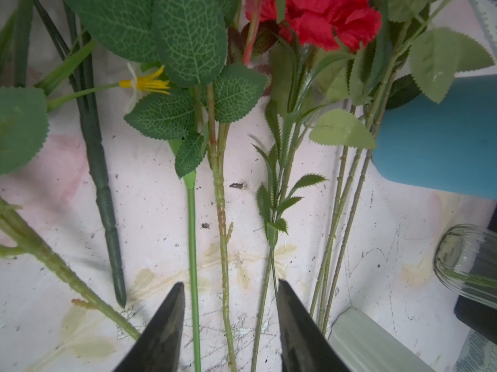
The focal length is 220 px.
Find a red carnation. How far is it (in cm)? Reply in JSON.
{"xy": [328, 8], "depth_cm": 11.5}
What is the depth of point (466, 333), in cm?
48.6
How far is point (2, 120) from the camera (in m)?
0.093
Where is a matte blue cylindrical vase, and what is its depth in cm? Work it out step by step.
Location: (471, 144)
Opposite edges: (462, 78), (462, 193)
Span in the image = 193 − 78 = 115 px
Actual span ≈ 8.8 cm
Distance from the camera = focal length × actual span ÷ span in the image = 220 × 8.8 ÷ 115 = 16.8 cm
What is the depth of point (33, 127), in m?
0.101
